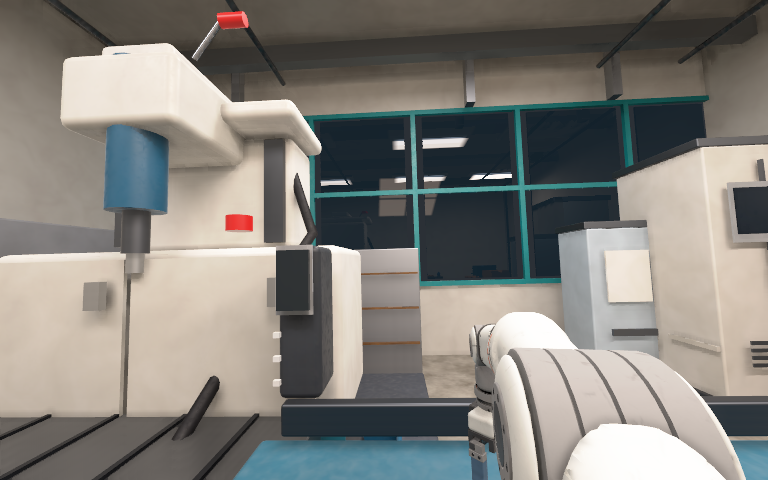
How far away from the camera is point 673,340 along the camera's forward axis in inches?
117.72

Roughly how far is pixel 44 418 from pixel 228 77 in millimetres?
4963

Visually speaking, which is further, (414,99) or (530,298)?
(414,99)

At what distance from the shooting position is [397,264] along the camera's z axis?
351.2 cm

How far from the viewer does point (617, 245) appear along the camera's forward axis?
3262 mm

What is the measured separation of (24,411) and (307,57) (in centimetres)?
431.3

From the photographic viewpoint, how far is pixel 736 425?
873 mm

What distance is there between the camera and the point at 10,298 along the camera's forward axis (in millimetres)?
1566

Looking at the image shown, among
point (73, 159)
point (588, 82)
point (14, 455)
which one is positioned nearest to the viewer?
point (14, 455)

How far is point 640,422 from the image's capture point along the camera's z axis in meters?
0.134

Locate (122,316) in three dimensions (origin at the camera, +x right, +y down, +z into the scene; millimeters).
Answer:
(-1348, 394, 1531)

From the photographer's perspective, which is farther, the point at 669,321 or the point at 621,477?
the point at 669,321

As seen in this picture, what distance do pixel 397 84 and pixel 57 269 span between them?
14.842ft

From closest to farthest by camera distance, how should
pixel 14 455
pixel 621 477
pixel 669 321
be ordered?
1. pixel 621 477
2. pixel 14 455
3. pixel 669 321

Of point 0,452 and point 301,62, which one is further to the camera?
point 301,62

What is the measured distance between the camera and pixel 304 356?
1.214m

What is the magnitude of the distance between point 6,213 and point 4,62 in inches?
63.21

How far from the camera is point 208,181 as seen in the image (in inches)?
81.56

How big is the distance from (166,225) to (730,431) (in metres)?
2.874

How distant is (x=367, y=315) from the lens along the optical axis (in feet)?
11.442

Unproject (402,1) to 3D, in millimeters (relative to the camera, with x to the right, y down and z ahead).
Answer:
(229, -2949, 3672)

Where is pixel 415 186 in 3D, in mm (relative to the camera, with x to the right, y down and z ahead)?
(481, -817, 4538)

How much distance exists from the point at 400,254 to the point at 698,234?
2.802 metres
